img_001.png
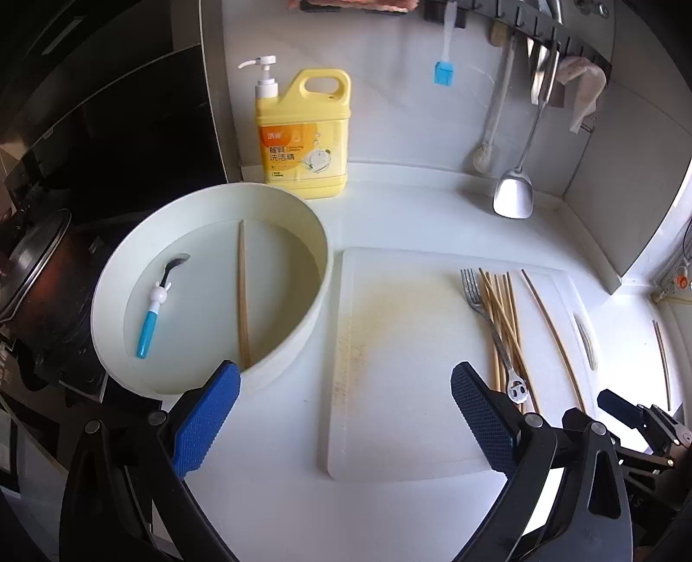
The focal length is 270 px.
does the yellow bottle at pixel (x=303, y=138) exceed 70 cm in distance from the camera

No.

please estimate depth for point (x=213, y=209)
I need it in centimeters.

Around 33.5 cm.

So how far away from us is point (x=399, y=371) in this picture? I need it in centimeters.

Around 24.4 cm.

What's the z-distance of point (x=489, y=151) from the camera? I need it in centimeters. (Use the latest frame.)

Around 39.7 cm.

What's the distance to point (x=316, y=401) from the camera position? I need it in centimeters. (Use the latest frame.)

Around 23.1 cm.

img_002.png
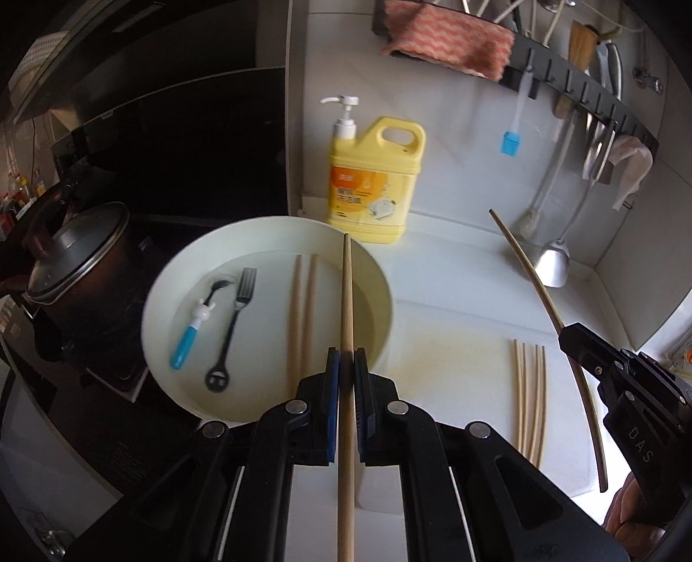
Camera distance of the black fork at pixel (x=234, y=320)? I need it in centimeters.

Around 30.2 cm.

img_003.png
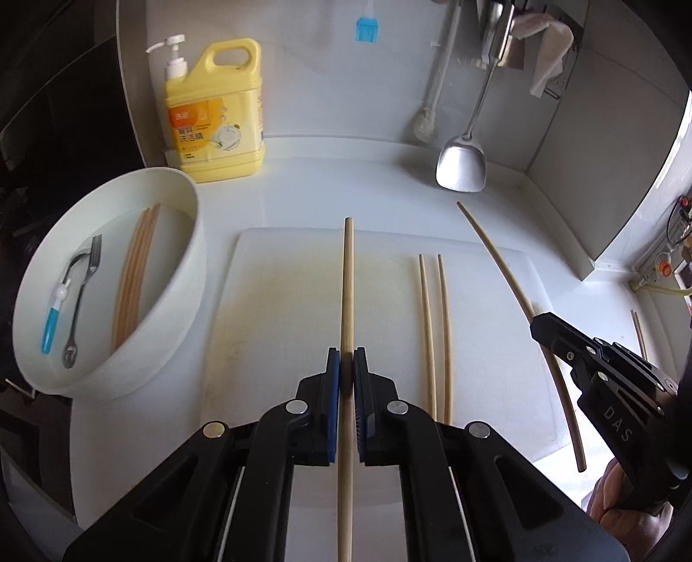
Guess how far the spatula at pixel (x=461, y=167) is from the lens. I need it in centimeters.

Around 36.4 cm.

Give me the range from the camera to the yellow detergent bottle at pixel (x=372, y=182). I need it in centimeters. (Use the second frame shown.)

Around 36.9 cm.

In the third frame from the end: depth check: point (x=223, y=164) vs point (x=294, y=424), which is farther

Point (x=223, y=164).

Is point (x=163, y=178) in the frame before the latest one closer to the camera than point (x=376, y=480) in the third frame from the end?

No.

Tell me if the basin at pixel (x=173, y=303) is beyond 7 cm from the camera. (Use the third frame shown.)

Yes.

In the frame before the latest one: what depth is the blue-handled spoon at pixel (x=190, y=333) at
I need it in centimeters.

Around 26.8 cm.

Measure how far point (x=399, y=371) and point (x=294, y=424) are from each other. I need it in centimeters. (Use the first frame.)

Around 11.1 cm.

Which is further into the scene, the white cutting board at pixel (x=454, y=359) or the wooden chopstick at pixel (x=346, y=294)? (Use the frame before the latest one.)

The white cutting board.

